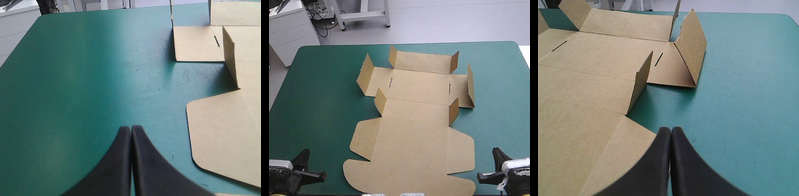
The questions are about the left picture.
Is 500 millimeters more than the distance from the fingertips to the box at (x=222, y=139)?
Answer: Yep
